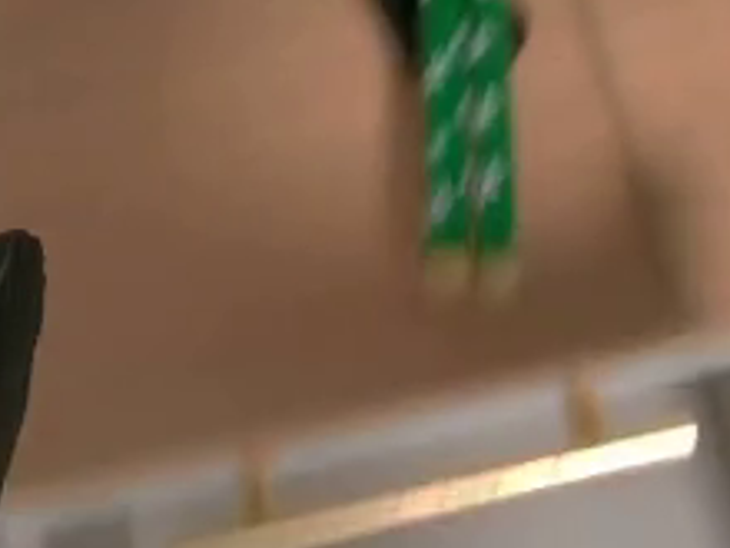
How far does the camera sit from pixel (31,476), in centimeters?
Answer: Maybe 19.4 cm.
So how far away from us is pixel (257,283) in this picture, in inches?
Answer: Close to 7.9 in.
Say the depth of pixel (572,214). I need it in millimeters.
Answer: About 201 mm from the camera.
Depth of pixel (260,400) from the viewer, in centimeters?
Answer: Somewhere near 19.6 cm.
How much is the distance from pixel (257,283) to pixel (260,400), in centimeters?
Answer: About 2.2 cm apart.
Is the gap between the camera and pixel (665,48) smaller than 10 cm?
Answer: no
